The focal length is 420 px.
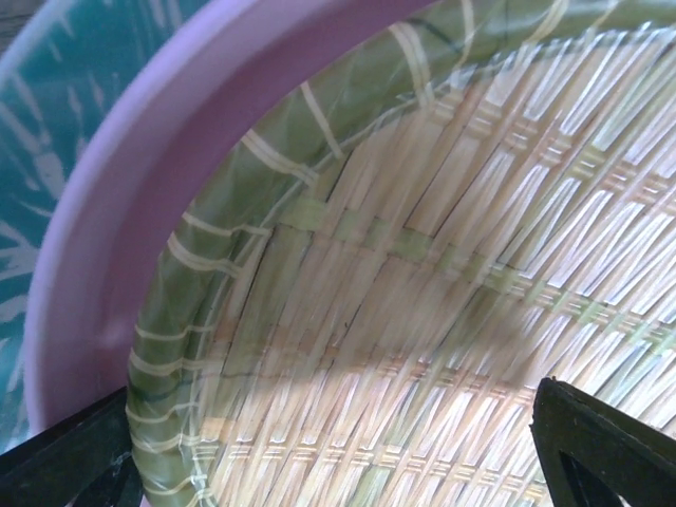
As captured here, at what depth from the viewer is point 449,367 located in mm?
98

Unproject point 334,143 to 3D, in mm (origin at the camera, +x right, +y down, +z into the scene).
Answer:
(-1, -20, 72)

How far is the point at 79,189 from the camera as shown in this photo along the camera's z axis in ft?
0.245

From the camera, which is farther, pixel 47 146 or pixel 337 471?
pixel 337 471

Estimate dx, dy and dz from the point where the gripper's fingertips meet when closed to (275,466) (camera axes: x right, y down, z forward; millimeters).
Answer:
(-17, 17, 7)

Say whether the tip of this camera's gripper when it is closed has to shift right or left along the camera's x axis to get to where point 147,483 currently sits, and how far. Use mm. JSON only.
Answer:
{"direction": "left", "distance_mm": 42}

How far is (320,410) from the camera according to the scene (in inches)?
3.88

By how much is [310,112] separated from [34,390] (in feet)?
0.276

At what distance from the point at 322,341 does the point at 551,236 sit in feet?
0.177

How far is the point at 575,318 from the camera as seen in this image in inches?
3.75

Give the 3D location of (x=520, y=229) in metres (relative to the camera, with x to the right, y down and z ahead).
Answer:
(0.037, -0.006, 0.085)

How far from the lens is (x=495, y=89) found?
0.072 meters

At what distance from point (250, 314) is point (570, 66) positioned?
0.250ft

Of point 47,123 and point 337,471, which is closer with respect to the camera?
point 47,123

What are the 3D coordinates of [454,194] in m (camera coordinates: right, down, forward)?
(0.022, -0.012, 0.081)

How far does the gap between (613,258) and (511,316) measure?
0.025 meters

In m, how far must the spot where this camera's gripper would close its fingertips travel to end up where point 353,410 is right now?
0.006

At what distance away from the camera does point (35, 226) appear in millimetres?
77

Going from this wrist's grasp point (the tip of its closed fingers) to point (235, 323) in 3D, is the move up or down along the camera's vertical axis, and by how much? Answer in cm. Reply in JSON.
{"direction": "up", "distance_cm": 2.1}

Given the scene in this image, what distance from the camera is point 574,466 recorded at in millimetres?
80

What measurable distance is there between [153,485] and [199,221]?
2.45 inches

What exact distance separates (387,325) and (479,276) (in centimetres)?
2.3

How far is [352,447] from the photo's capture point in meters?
0.104

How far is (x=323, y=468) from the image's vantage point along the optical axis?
0.104m
